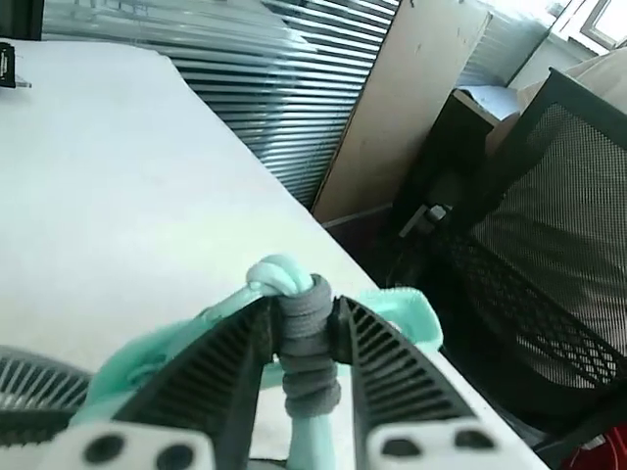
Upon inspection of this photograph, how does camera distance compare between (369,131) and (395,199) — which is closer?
(369,131)

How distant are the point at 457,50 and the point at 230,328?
136.8cm

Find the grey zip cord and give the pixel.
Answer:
(309, 372)

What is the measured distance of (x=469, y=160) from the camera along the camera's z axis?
5.135 feet

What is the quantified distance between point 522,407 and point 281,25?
86.6cm

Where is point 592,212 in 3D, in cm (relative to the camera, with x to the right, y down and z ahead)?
(46.4, -3.9, 76.8)

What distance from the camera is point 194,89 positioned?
2.776 ft

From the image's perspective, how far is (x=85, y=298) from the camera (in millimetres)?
358

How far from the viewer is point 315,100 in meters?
1.097

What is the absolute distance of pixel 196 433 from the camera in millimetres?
79

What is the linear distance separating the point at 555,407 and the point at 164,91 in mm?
857

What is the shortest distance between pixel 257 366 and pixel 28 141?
475mm

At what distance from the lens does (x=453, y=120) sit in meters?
1.537

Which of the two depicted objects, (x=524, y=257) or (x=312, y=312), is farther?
(x=524, y=257)

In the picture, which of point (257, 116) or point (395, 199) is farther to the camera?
point (395, 199)

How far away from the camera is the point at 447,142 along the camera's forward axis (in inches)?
62.97

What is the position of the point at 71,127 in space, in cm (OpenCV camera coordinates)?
(-28.8, -12.3, 50.5)

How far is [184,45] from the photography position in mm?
778
